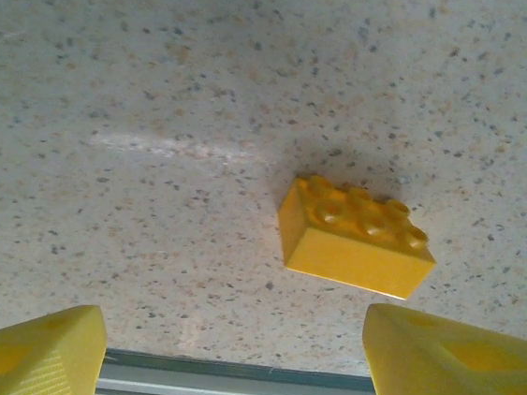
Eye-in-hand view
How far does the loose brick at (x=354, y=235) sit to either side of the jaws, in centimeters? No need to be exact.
right 4 centimeters

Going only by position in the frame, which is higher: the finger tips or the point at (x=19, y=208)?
the point at (x=19, y=208)

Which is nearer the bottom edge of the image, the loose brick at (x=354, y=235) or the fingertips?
the fingertips

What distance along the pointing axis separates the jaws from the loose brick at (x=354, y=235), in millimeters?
31 millimeters

